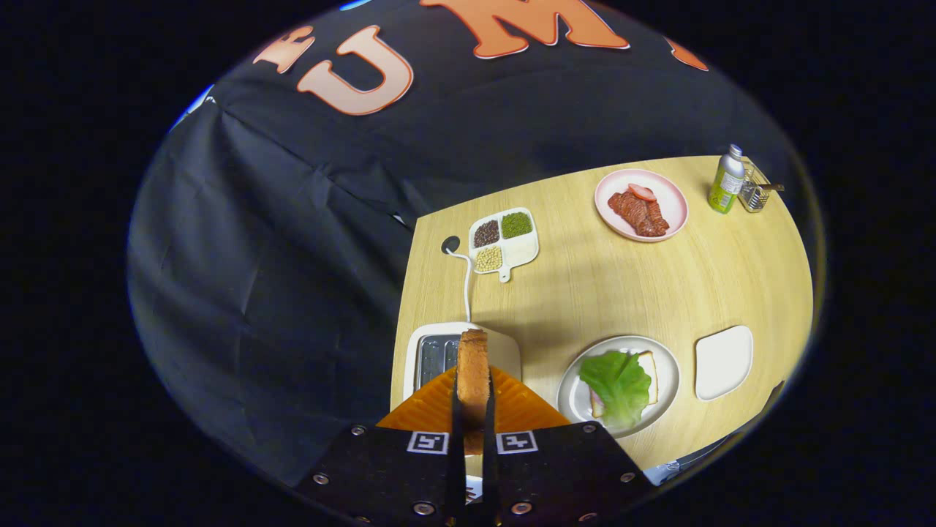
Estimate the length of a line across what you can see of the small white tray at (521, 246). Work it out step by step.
Actual size ≈ 16.3 cm
Edges: (470, 257), (537, 235)
Apparent size = sqrt((537 - 470)^2 + (257 - 235)^2) = 71 px
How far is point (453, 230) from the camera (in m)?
0.652
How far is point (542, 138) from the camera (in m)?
0.537
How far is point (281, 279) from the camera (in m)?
0.654
